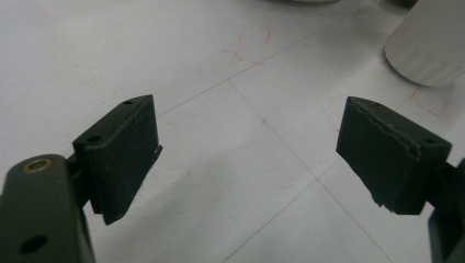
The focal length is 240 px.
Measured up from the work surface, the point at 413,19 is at 4.0 cm.
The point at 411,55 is 2.4 cm above the work surface.
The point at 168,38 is 0.0 cm above the work surface.
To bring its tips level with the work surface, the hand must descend 4.5 cm.
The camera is 13.7 cm above the work surface.
